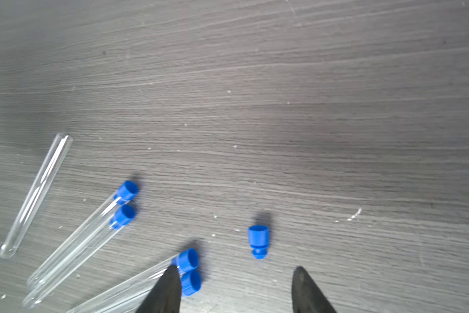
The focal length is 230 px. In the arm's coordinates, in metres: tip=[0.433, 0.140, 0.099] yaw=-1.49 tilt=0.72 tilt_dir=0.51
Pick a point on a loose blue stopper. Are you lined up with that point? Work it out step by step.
Loose blue stopper: pixel (259, 240)
Spot straight below the gripper: (283, 237)
Gap right in the image ≈ -0.016 m
Gap up in the image ≈ -0.001 m
Image right, in the arm's axes = (cos(yaw), sin(yaw)) = (cos(-1.49), sin(-1.49)) = (0.081, -0.997)
Image up, in the arm's axes = (-sin(yaw), cos(yaw)) = (0.997, 0.081)
Move = gap right × image right + gap up × image up = -0.016 × (0.081, -0.997) + (-0.001) × (0.997, 0.081) = (-0.002, 0.016) m
New position = tip + move = (0.433, 0.140) + (-0.002, 0.016) = (0.431, 0.156) m
Distance to move = √((-0.002)² + 0.016²) = 0.016 m
Lined up (within 0.02 m)? 0.016 < 0.02, so yes
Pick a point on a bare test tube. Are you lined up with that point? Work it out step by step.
Bare test tube: pixel (35, 195)
Spot straight below the gripper: (283, 237)
Gap right in the image ≈ -0.304 m
Gap up in the image ≈ 0.028 m
Image right, in the arm's axes = (cos(yaw), sin(yaw)) = (cos(-1.49), sin(-1.49)) = (0.081, -0.997)
Image up, in the arm's axes = (-sin(yaw), cos(yaw)) = (0.997, 0.081)
Move = gap right × image right + gap up × image up = -0.304 × (0.081, -0.997) + 0.028 × (0.997, 0.081) = (0.003, 0.305) m
New position = tip + move = (0.433, 0.140) + (0.003, 0.305) = (0.436, 0.445) m
Distance to move = √(0.003² + 0.305²) = 0.305 m
Lined up (within 0.02 m)? 0.305 ≥ 0.02, so no
